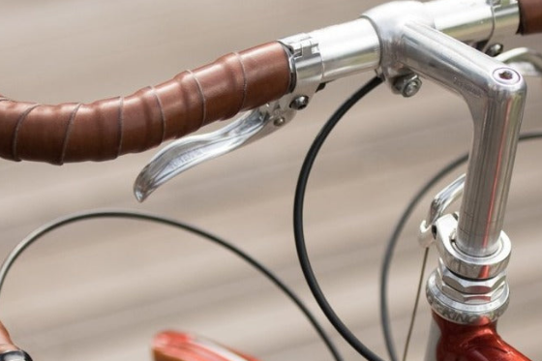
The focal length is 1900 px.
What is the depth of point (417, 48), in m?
0.862
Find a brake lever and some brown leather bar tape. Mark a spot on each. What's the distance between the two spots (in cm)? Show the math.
Brake lever: pixel (212, 144), depth ≈ 86.8 cm
Brown leather bar tape: pixel (40, 144), depth ≈ 83.1 cm
Offset in the image plane ≈ 7.3 cm
Depth offset = 86.8 − 83.1 = 3.7 cm
Straight-line distance = √(offset in the image plane² + depth offset²) = √(7.3² + 3.7²) = 8.2 cm
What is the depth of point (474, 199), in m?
0.867
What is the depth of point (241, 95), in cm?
85.8
